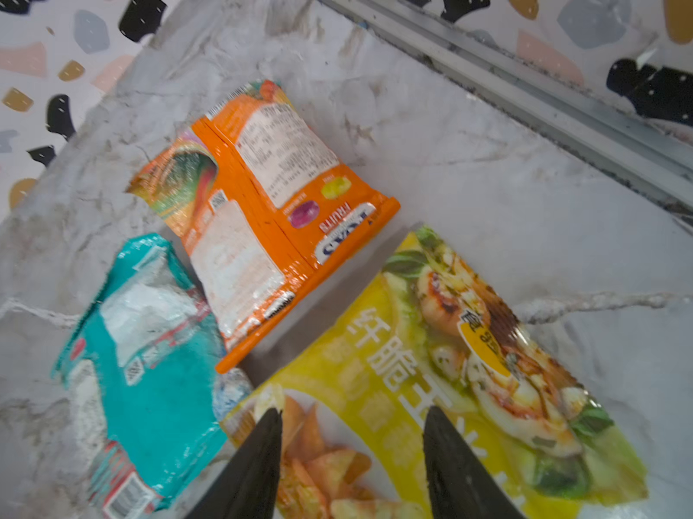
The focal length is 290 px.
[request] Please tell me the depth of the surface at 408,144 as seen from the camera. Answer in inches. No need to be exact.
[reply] About 7 inches.
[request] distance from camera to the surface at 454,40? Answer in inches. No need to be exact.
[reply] Close to 10 inches.
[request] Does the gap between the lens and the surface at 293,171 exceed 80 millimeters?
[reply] yes
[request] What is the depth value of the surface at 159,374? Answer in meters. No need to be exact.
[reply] Roughly 0.18 meters.
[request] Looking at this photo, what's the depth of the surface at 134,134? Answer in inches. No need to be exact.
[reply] Maybe 12 inches.
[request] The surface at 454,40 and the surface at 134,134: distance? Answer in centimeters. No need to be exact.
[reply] approx 31 centimeters
